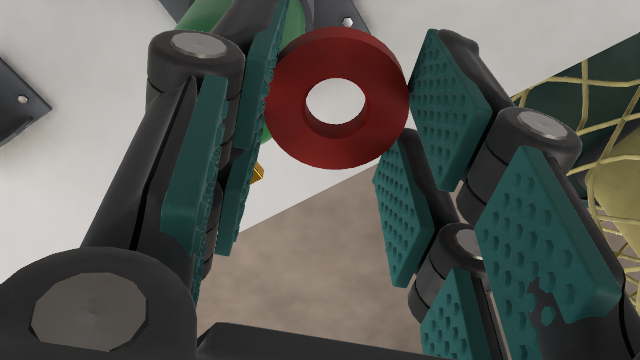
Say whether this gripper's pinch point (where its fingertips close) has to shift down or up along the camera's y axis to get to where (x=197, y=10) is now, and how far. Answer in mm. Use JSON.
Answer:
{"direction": "up", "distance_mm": 83}

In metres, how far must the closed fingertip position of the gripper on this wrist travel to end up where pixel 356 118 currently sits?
0.02

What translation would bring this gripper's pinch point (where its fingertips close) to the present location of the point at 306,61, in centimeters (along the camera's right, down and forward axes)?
(-0.8, -1.7, 0.1)

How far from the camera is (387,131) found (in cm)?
14.1

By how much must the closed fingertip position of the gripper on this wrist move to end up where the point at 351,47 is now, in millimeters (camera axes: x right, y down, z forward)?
(4, -20, -1)

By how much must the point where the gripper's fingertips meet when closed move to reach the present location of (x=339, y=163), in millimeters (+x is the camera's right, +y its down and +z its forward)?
(1, 9, 19)

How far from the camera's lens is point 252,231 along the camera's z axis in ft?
5.10

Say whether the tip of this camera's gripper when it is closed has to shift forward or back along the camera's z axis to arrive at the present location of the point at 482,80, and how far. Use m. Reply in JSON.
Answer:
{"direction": "back", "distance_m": 0.023}

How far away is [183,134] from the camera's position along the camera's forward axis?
6.3 centimetres

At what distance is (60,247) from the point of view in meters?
0.60

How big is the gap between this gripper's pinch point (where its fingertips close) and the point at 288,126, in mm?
18

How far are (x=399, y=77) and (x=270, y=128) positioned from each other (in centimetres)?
3.8

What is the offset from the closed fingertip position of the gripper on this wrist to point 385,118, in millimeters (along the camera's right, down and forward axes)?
(14, -3, 10)

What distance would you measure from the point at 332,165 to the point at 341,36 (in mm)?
38

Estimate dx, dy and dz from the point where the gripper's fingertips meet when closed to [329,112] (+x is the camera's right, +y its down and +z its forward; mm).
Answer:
(5, -53, 366)

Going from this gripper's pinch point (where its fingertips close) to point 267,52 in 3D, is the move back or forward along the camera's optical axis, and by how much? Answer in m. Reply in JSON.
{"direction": "back", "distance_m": 0.037}

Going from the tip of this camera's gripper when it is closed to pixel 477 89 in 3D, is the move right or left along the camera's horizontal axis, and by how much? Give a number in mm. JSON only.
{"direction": "right", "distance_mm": 28}

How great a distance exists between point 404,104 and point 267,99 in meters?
0.04

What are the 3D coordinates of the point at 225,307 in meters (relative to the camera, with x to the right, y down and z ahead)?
(-0.329, 0.444, 1.752)

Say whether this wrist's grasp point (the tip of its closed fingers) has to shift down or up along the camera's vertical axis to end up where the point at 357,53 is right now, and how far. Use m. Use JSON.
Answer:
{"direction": "up", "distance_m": 0.019}
